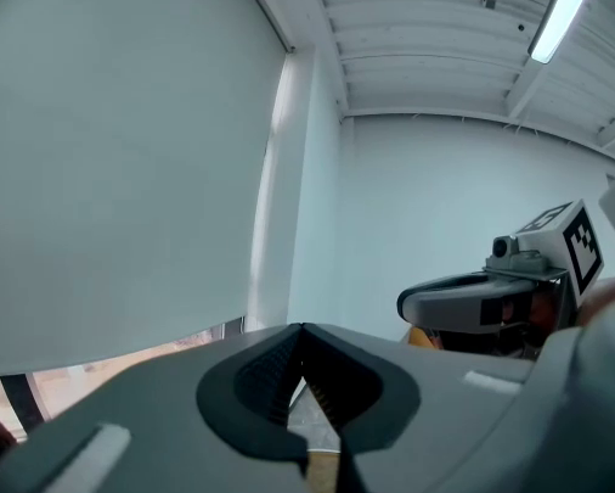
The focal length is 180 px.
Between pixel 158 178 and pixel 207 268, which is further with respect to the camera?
pixel 207 268

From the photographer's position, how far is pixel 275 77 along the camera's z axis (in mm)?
875

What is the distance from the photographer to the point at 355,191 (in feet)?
5.805

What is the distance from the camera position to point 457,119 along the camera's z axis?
1453 millimetres

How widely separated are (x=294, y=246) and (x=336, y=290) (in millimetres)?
1087

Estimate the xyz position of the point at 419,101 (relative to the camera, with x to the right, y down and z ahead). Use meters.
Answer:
(1.226, -1.553, 1.467)

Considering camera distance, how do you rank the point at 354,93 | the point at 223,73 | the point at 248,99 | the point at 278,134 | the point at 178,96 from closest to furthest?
the point at 178,96, the point at 223,73, the point at 248,99, the point at 278,134, the point at 354,93

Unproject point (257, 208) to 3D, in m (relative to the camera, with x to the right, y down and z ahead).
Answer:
(-0.253, -0.188, 0.888)

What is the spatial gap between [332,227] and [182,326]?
126.9 centimetres

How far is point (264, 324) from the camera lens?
874 millimetres

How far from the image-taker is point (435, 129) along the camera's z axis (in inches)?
60.38

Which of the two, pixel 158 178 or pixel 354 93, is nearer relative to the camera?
pixel 158 178

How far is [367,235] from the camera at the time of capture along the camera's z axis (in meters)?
1.723

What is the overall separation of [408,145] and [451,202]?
0.733m

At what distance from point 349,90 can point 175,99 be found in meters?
1.936

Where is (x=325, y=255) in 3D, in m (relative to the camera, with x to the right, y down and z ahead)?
(0.131, 0.064, 1.361)

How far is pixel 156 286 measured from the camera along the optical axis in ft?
1.415

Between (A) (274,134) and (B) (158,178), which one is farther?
(A) (274,134)

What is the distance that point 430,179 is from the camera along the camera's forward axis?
5.112ft

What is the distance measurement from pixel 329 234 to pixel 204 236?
3.379ft

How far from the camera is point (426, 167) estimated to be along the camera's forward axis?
61.89 inches

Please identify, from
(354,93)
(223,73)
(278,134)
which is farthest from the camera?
(354,93)

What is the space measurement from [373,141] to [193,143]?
1.822m
